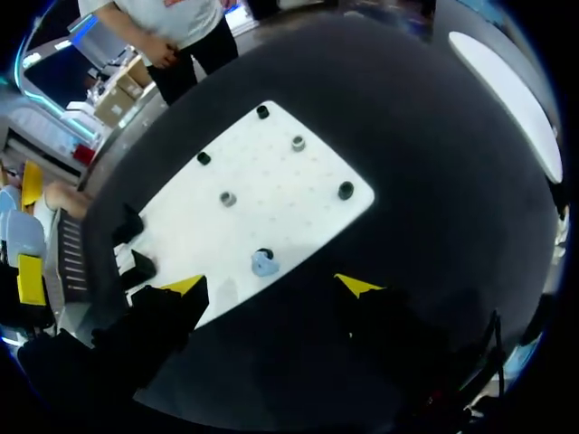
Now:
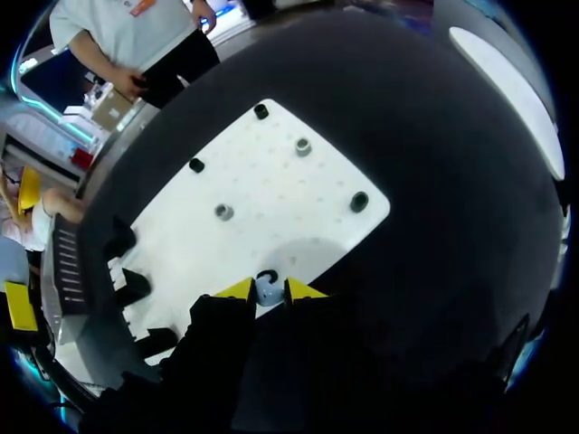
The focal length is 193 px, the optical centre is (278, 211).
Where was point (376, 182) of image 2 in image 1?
[362, 174]
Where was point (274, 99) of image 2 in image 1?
[275, 100]
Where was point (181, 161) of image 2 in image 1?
[189, 154]
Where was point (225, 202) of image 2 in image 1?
[229, 189]
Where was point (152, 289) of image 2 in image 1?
[157, 271]
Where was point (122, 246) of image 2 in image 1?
[129, 233]
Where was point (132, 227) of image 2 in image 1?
[140, 215]
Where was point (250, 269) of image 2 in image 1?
[249, 249]
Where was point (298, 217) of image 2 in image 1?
[293, 203]
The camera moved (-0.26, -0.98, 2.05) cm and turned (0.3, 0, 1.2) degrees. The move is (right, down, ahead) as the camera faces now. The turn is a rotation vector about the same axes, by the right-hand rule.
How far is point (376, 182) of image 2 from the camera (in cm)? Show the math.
Same point in image 1: (362, 174)
Lens distortion: too large to triangulate
Depth ~ 13.1 cm
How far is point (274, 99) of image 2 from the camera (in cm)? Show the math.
Same point in image 1: (275, 100)
Lens distortion: too large to triangulate
Depth ~ 18.2 cm
